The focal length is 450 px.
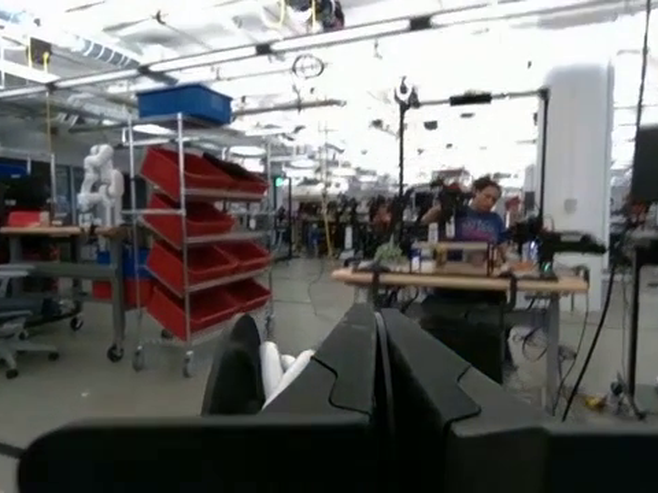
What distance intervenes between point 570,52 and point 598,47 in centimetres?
25.4

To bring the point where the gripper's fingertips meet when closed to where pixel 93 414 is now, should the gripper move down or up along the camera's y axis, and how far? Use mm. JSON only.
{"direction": "down", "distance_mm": 894}

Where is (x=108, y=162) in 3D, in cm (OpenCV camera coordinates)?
(-156.2, -59.9, 315.4)

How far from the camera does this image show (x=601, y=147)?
4.01m

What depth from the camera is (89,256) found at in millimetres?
3544

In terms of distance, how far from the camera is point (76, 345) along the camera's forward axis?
353.3cm

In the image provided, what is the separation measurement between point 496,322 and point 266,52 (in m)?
2.64

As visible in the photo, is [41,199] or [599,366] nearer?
[599,366]

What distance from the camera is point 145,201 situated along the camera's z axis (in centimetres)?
314.6

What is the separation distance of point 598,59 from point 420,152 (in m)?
1.88

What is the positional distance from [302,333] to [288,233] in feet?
7.11

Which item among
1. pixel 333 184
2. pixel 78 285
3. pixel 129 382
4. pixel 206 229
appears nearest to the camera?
pixel 129 382

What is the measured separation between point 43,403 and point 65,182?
8.949 ft

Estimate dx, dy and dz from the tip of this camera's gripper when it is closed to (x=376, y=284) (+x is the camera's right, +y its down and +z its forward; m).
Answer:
(0.231, 0.174, 2.156)

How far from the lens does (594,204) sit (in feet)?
13.22

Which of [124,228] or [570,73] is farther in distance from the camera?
[570,73]

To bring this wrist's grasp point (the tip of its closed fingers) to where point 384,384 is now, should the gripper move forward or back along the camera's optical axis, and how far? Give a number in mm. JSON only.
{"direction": "back", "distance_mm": 20}

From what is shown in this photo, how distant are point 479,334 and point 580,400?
0.80 meters

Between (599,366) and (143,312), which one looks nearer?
(599,366)

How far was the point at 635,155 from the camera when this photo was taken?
6.875 feet

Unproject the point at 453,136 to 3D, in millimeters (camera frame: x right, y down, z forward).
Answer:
(1383, -1229, 4913)

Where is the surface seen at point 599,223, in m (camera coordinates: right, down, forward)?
(2.498, -0.208, 4.022)

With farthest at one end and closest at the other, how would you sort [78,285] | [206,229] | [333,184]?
1. [333,184]
2. [78,285]
3. [206,229]

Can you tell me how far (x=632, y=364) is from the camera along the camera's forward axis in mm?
2278

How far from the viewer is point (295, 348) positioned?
3.44 meters

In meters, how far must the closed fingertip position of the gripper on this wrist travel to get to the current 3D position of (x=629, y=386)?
2.73

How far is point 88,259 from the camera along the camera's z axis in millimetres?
3516
